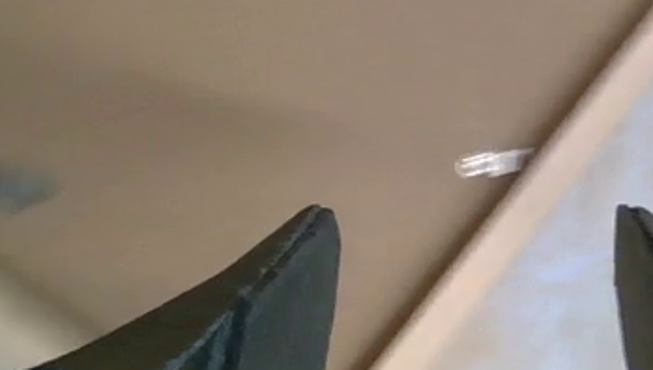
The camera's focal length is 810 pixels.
real distance the spot at (391, 129) to the spot at (88, 150) - 9 centimeters
the spot at (391, 129) depth from viewpoint - 26 centimeters
the spot at (541, 88) observed depth - 27 centimeters
the spot at (88, 150) range from camera - 23 centimeters
the spot at (167, 241) camera distance - 24 centimeters
farther item, the spot at (25, 327) vs the spot at (612, 8) - The spot at (612, 8)
true distance the spot at (25, 327) to the spot at (541, 88) - 17 centimeters
the spot at (27, 270) camera range - 23 centimeters
